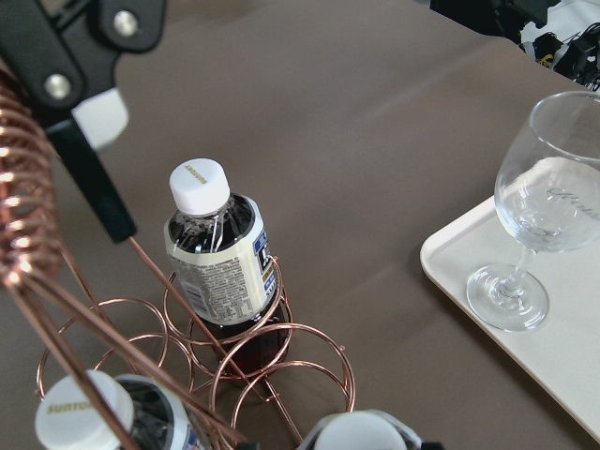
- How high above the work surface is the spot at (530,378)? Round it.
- approximately 0.00 m
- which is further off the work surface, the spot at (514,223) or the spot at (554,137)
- the spot at (554,137)
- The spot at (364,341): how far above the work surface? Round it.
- approximately 0.00 m
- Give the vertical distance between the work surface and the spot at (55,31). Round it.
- approximately 0.33 m
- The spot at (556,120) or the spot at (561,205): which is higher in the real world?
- the spot at (556,120)
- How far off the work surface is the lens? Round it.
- approximately 0.37 m
